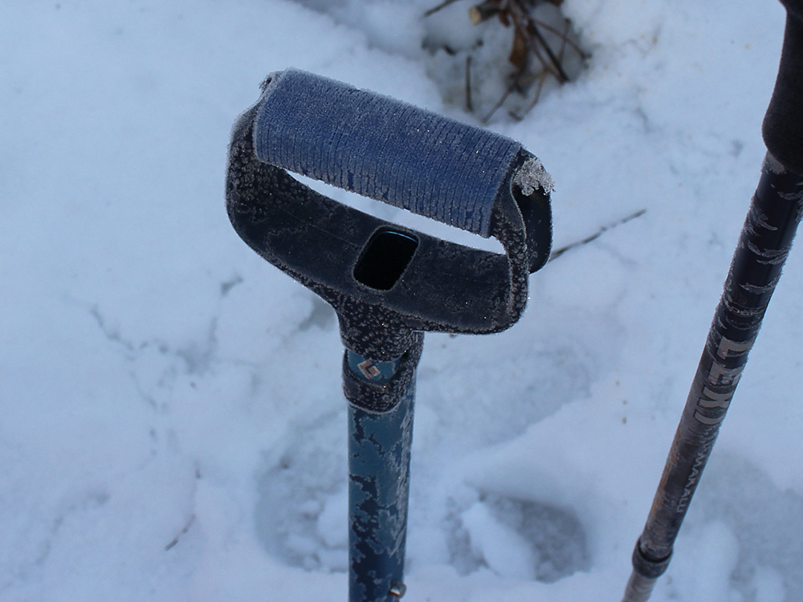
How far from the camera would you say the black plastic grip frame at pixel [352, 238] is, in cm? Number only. 49.9
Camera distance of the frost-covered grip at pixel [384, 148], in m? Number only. 0.443
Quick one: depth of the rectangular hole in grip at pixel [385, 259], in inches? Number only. 19.9
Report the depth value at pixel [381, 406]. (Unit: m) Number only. 0.527
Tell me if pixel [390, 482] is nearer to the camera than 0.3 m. no
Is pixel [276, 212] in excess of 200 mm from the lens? yes
